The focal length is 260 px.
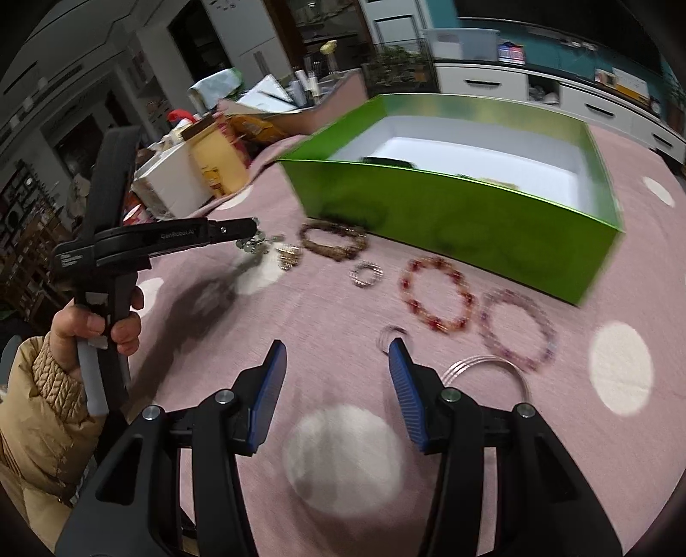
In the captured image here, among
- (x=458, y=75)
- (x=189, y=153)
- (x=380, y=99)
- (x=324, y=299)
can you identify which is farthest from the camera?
(x=458, y=75)

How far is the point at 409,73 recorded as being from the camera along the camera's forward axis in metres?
1.420

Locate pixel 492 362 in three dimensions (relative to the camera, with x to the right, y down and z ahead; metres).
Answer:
(0.092, 0.051, 0.134)

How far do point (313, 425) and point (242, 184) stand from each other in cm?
37.7

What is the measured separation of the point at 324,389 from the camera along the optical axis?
0.517 feet

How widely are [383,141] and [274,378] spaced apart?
0.349 m

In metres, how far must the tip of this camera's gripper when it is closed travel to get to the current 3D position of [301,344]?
0.062

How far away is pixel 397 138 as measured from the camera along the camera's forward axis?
34.7 centimetres

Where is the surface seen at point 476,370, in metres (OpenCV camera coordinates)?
(0.081, 0.055, 0.135)

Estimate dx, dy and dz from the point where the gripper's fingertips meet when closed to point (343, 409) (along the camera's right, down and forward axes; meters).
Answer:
(0.001, 0.043, 0.016)

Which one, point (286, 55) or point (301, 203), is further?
point (286, 55)

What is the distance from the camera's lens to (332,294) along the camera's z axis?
204mm

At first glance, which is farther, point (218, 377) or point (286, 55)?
point (286, 55)

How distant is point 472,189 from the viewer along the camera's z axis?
132 millimetres

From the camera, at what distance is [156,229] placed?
0.447 ft

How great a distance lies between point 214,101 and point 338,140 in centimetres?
44.3

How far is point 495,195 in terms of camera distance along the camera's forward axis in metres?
0.124

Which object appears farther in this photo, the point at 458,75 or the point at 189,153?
the point at 458,75

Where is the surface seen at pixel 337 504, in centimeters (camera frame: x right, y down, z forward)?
(-0.1, 12.7, 10.8)

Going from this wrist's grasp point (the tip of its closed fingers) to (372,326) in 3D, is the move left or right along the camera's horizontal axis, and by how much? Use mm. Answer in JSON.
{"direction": "right", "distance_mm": 21}

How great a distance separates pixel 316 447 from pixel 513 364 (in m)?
0.127

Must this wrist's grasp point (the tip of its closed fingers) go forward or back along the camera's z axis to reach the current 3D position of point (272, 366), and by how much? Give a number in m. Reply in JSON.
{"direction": "back", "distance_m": 0.031}

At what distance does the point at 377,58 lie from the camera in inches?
54.75

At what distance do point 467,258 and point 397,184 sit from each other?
0.242 feet

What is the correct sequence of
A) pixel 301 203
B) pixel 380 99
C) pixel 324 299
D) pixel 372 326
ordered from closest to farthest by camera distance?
pixel 372 326 < pixel 324 299 < pixel 301 203 < pixel 380 99

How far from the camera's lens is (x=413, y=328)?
0.166 m

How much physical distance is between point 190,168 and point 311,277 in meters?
0.337
